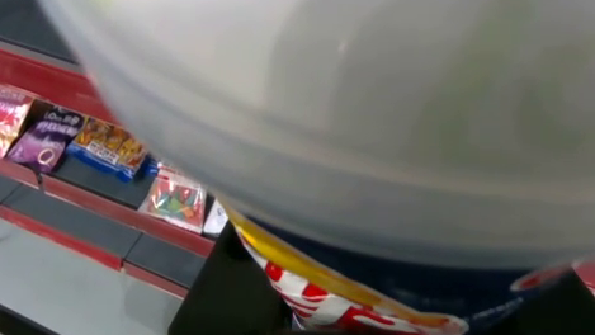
Range to pixel x=159, y=283? Use inches. Roughly is fine. Say it as you would aloud.
=> forty-six inches
Compute the depth of pixel x=107, y=145 in camera coordinates. Use inches. Roughly is fine. Say it as you would aloud.
=> thirty-two inches
Which is nearer to us in this shot, pixel x=165, y=256 or pixel x=90, y=203?
=> pixel x=90, y=203
how far away is pixel x=112, y=189 from the camera in this shot
Use inches. Roughly is fine. Say it as you would aloud.
=> thirty-one inches
is pixel x=113, y=185 behind pixel x=8, y=241 depth-wise
=> no
